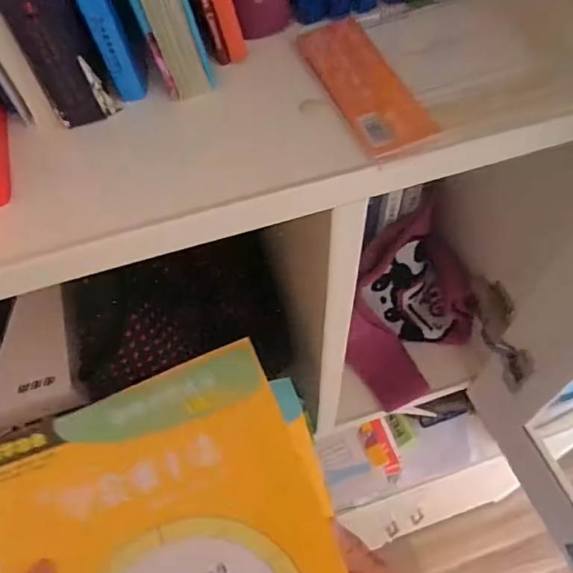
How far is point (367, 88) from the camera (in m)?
0.268
